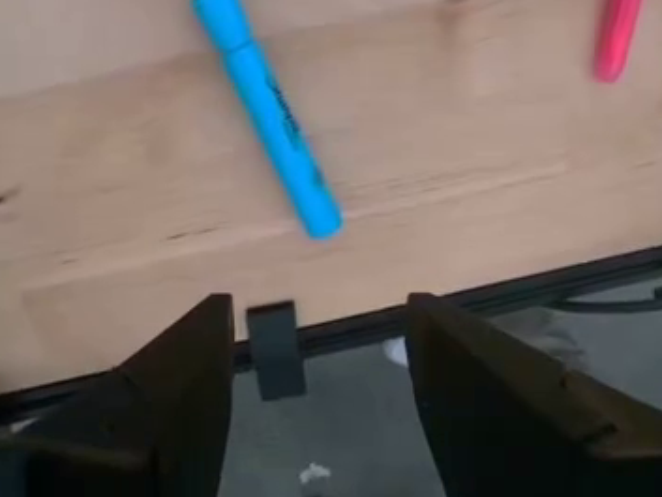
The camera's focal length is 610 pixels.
(1) pixel 70,280 further than 40 centimeters from cam
(Y/N)
Solution: N
(2) How much distance separates the camera from pixel 308,479 (cm)? Just the number.
Solution: 38.6
(3) Figure out whether pixel 194,49 or pixel 469,402 is nearer the camera.
Solution: pixel 469,402
(4) Estimate the true distance between pixel 194,49 and pixel 336,197. (Unit: cm) Just the number.
Solution: 9.6
(5) Estimate the distance that separates pixel 469,402 and pixel 70,280. (Unit: cm) Just the number.
Solution: 25.4
(6) Estimate the distance from the camera to pixel 336,197. (Unit: cm) Just the number.
Solution: 29.5
